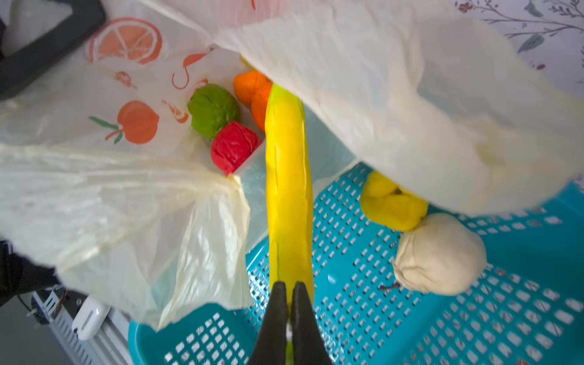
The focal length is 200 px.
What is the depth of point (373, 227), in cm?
25.8
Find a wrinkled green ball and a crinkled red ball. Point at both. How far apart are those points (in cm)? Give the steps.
Wrinkled green ball: at (213, 109), depth: about 28.3 cm
Crinkled red ball: at (234, 146), depth: about 26.3 cm
Offset across the image: about 6.2 cm
Depth offset = 28.3 - 26.3 = 2.0 cm
Total distance = sqrt(offset across the image^2 + depth offset^2) = sqrt(6.2^2 + 2.0^2) = 6.5 cm
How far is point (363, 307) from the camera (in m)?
0.246
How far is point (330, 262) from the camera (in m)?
0.264
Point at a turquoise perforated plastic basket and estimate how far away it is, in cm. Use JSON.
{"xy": [410, 316], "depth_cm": 23.1}
